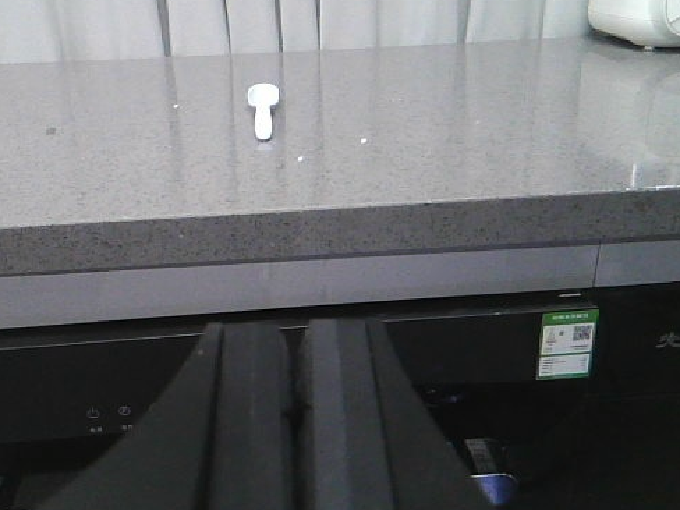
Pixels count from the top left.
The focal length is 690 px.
Which one is closer to the lens, the surface at (261, 413) or the surface at (63, 357), in this image?
(A) the surface at (261, 413) (B) the surface at (63, 357)
(A)
Which is the far one, the surface at (454, 354) or the surface at (673, 467)?
(A) the surface at (454, 354) (B) the surface at (673, 467)
(B)
Depth of the surface at (569, 376) from the viewer?
(A) 60 cm (B) 97 cm (C) 38 cm
(A)
I'm trying to figure out if the surface at (459, 361) or the surface at (208, 487) is closer to the camera. Which?
(A) the surface at (459, 361) (B) the surface at (208, 487)
(B)
What distance is there between the surface at (208, 487) and the surface at (673, 467)?
(A) 122 cm (B) 70 cm
(B)
